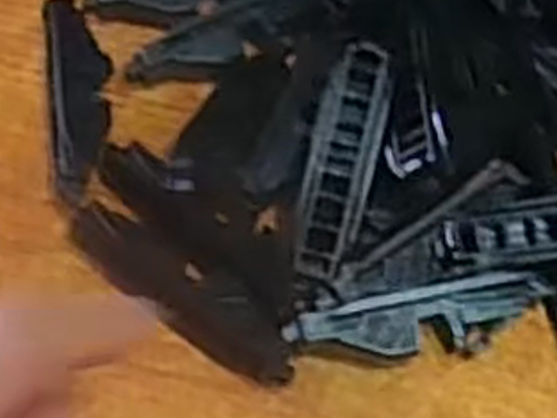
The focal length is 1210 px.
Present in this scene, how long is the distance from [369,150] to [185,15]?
3.36 inches

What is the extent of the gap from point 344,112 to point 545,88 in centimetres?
6.9

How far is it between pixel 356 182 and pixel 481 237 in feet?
0.135

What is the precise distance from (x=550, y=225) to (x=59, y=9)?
7.01 inches

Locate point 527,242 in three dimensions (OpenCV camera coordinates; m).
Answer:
(0.073, 0.010, 0.364)

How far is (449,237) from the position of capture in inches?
14.37

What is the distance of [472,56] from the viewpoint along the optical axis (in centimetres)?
40.5

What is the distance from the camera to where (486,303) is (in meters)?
0.360

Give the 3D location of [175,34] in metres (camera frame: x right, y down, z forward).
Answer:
(-0.035, -0.059, 0.412)

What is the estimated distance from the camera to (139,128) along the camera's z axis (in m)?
0.404

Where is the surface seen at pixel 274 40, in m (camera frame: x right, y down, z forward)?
(-0.001, -0.057, 0.415)

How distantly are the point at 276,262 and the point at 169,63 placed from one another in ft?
0.283

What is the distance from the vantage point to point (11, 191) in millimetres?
385

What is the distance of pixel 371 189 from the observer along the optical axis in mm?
375

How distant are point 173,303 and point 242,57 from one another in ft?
0.320

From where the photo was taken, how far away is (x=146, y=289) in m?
0.360

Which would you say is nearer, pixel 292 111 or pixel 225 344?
pixel 225 344

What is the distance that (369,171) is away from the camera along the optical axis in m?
0.376

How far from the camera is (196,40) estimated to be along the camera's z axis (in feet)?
1.355
